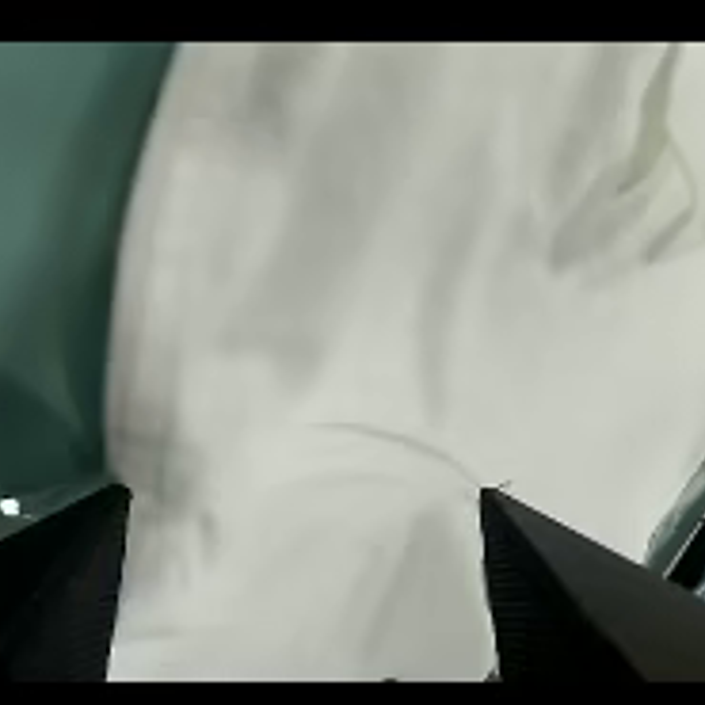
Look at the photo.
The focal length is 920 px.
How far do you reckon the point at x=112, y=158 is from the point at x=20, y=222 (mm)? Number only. 16
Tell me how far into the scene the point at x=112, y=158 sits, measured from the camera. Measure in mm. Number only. 130
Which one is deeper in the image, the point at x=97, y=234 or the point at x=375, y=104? point at x=375, y=104
